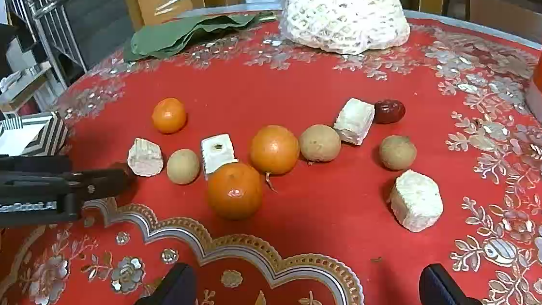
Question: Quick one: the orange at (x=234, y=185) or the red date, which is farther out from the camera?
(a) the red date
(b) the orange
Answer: a

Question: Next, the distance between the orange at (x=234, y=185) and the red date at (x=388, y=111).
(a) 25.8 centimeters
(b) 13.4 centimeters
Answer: b

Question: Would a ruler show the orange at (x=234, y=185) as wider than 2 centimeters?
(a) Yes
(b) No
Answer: a

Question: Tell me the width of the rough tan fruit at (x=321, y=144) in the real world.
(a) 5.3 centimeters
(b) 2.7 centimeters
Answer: b

